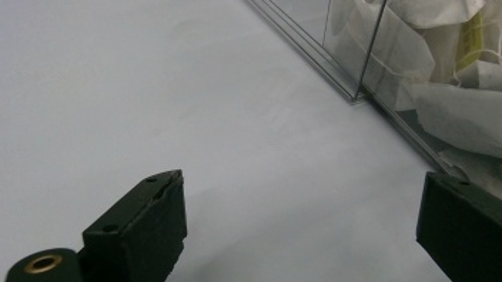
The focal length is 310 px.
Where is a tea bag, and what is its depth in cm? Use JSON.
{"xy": [429, 13], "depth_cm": 11.7}
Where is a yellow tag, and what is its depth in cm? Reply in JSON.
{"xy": [471, 32], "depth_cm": 11.0}
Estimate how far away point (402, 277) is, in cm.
11.2
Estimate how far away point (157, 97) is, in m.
0.17
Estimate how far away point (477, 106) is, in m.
0.11
